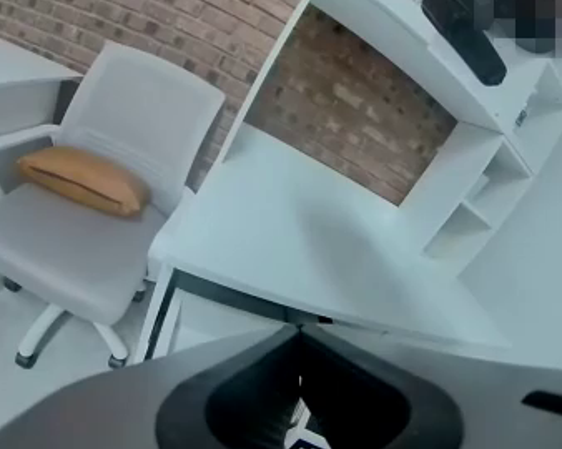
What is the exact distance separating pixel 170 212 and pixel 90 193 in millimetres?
258

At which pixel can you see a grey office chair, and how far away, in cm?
(83, 233), 57.9 cm

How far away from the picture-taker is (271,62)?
47.2 centimetres

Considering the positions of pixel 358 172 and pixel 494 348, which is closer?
pixel 494 348

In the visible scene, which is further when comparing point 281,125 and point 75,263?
point 281,125

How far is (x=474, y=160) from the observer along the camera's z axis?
2.186 ft

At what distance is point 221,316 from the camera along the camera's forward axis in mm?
423

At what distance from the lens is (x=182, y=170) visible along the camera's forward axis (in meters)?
0.74

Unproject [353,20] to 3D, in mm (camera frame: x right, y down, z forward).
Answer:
(194, -564, 552)

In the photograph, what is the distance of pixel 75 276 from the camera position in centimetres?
48.8

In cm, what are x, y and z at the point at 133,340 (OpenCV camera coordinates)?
(-51.2, 40.5, 77.9)

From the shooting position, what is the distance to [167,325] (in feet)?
1.11

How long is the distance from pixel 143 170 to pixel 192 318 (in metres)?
0.53

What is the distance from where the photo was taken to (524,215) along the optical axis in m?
0.71

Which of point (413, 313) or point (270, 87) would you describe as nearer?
point (413, 313)

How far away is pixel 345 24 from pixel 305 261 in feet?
2.29

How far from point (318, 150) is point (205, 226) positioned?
633mm

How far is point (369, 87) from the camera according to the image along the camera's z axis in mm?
772
